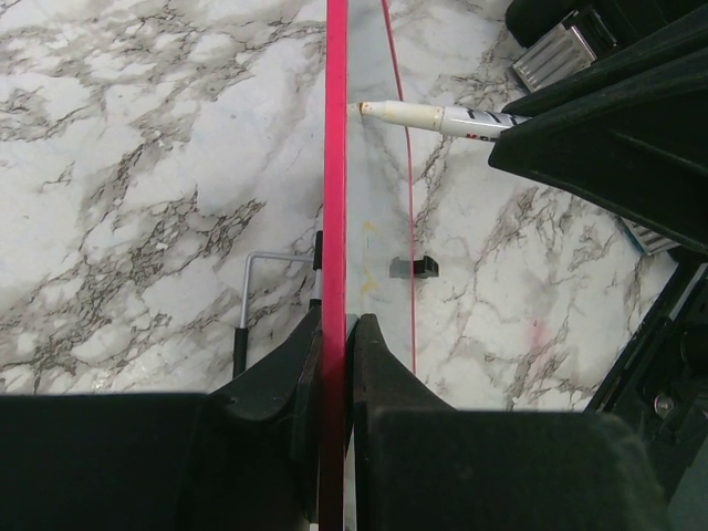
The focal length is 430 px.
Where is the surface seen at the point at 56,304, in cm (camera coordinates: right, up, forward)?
(-21.8, -2.5, 31.1)

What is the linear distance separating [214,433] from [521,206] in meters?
0.483

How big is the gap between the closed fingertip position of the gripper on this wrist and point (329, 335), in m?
0.035

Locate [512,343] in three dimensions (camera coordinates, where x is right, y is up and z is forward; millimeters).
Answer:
(160, -74, 443)

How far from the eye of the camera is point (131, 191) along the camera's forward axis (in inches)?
13.41

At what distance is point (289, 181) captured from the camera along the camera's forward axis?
15.26 inches

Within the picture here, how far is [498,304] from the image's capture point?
1.458 ft

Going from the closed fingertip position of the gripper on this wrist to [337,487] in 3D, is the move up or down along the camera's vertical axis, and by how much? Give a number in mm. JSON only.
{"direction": "down", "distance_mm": 32}

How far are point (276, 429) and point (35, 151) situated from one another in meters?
0.366

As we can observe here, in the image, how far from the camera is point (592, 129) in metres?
0.134

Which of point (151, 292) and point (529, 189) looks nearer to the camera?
point (151, 292)

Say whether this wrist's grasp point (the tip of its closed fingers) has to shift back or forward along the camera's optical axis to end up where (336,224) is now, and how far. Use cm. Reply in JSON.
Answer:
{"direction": "back", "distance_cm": 2.9}

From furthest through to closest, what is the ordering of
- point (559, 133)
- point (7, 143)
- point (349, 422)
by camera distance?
point (7, 143) → point (559, 133) → point (349, 422)

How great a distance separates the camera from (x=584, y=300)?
19.13 inches

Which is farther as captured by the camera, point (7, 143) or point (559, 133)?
point (7, 143)

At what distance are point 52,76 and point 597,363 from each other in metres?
0.584

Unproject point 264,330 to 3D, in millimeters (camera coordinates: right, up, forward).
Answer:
(-76, -49, 359)

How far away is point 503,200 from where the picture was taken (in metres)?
0.469

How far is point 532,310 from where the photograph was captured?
1.503ft

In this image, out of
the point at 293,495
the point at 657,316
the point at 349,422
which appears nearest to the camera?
the point at 293,495

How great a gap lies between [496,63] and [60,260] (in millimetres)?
482

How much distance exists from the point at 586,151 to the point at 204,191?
301mm

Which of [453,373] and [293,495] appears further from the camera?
[453,373]

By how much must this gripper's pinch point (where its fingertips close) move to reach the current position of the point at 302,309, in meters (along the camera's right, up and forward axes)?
(-0.040, -0.014, 0.224)

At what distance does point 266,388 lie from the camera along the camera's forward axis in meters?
0.083

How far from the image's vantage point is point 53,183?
32.3cm

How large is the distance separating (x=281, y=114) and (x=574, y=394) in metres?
0.414
